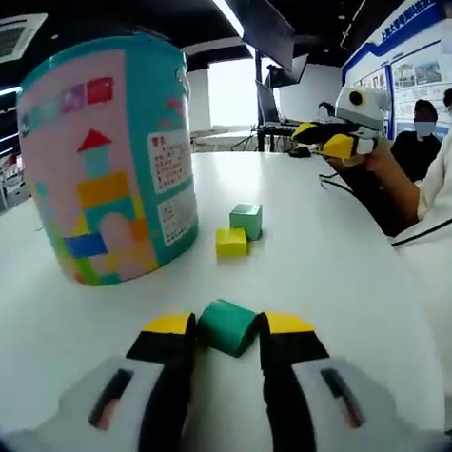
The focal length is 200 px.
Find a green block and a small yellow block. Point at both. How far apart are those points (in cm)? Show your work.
Green block: at (245, 216), depth ≈ 20.2 cm
Small yellow block: at (231, 242), depth ≈ 18.4 cm
Offset across the image ≈ 2.9 cm
Depth offset = 20.2 − 18.4 = 1.8 cm
Distance = √(offset across the image² + depth offset²) = √(2.9² + 1.8²) = 3.4 cm
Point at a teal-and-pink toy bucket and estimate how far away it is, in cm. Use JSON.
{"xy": [102, 108], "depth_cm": 10.0}
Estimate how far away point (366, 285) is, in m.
0.14
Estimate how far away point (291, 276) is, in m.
0.16
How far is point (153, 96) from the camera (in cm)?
12.2
